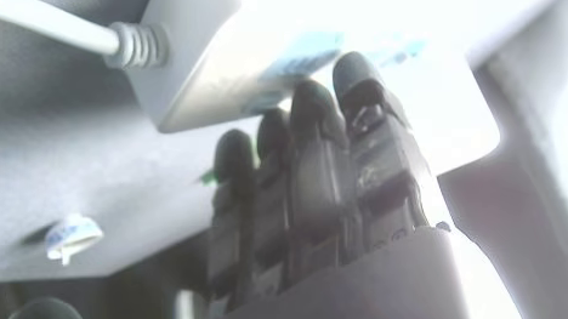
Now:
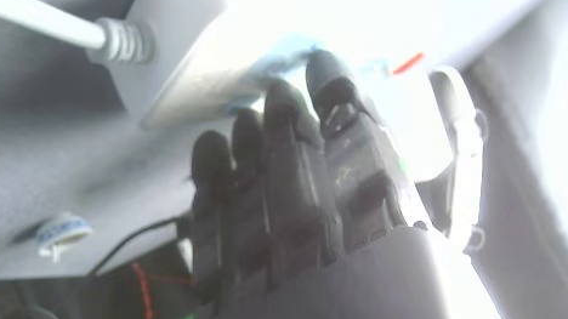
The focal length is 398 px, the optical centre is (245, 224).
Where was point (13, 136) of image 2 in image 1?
[21, 138]
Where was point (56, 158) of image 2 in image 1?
[65, 160]
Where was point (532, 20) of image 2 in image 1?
[550, 16]
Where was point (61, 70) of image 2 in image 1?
[69, 70]
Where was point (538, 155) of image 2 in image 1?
[555, 154]
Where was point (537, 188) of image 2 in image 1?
[554, 188]
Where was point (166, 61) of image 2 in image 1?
[180, 58]
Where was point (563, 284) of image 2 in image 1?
out of view
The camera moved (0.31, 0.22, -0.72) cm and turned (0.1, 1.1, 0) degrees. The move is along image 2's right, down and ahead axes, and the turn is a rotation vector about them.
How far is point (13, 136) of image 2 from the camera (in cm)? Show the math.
In image 1: (21, 138)
Lens distortion: small
Corrected for the turn = (21, 138) rotated by (-0.1, -1.1, 0) degrees = (11, 138)
Disparity in x = 11 - 13 = -2 px, too small to triangulate
Depth ≈ 17.5 cm
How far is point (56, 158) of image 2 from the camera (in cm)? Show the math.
In image 1: (65, 160)
Lens distortion: small
Corrected for the turn = (65, 160) rotated by (-0.1, -1.1, 0) degrees = (56, 160)
Disparity in y = 160 - 158 = 2 px, too small to triangulate
Depth ≈ 21.6 cm
